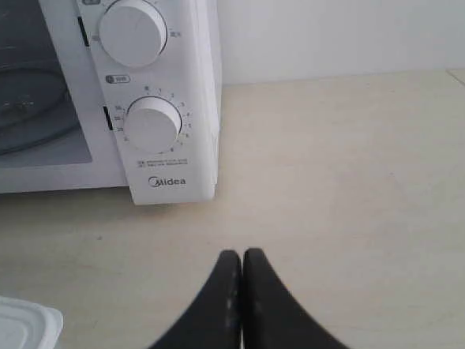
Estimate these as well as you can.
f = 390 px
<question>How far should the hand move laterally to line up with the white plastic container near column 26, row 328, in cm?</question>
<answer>12cm to the left</answer>
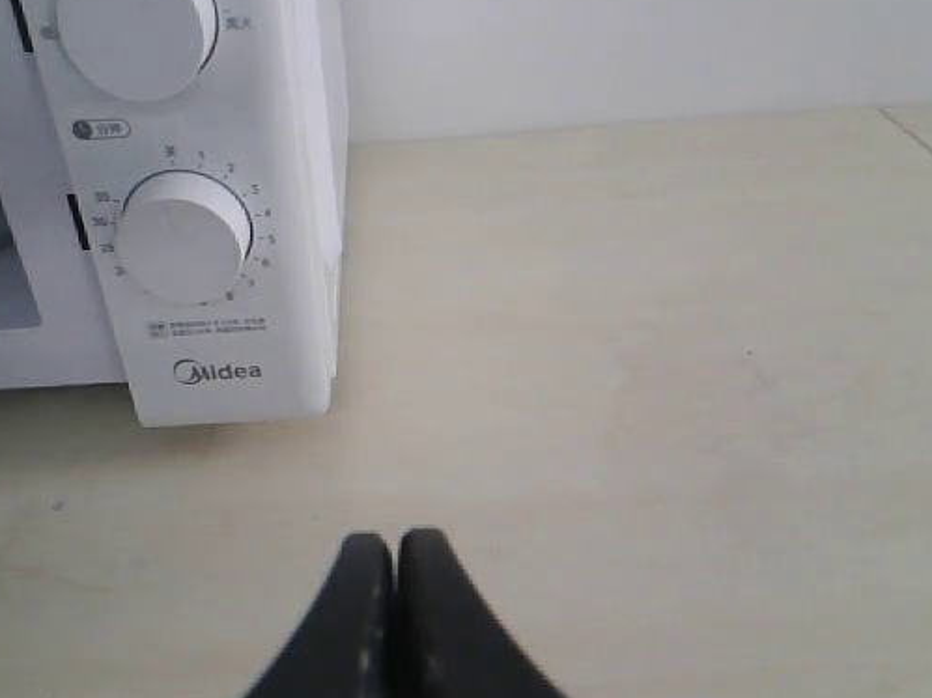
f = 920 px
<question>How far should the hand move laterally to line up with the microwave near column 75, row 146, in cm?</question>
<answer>10cm to the left</answer>
